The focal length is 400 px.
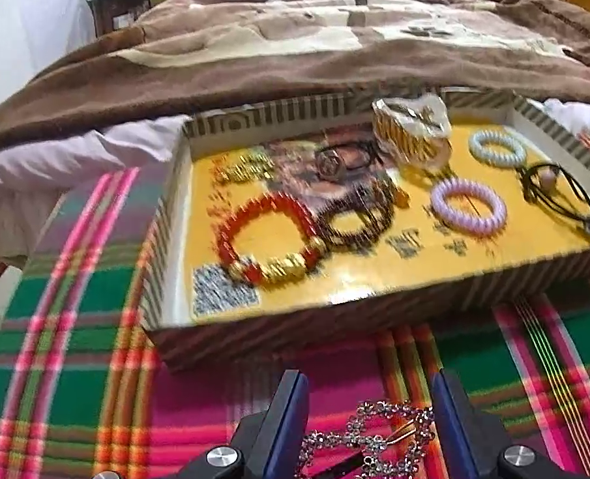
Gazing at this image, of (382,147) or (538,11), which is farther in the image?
(538,11)

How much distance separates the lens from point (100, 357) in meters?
0.199

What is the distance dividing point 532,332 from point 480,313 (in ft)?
0.102

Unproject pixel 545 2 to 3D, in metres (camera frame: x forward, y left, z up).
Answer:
(1.187, -0.948, 1.013)

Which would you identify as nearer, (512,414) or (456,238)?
(512,414)

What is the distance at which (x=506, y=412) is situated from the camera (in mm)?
150

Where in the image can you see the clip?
[364,455]

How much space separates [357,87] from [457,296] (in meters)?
0.465

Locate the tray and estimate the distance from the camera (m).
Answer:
(397, 305), 0.176 m

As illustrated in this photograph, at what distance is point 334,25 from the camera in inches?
37.76

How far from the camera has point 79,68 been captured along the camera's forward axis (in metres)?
0.641

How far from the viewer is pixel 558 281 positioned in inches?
7.50

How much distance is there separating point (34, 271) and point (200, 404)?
0.189 metres

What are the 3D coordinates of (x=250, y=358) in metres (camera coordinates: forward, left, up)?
(0.189, 0.023, -0.057)

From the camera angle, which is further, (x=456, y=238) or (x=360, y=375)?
(x=456, y=238)

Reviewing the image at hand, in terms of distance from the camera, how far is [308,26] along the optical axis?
0.911 metres

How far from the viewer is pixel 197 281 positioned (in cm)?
23.3

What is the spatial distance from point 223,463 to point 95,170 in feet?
1.750

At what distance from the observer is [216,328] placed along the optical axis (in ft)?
0.554
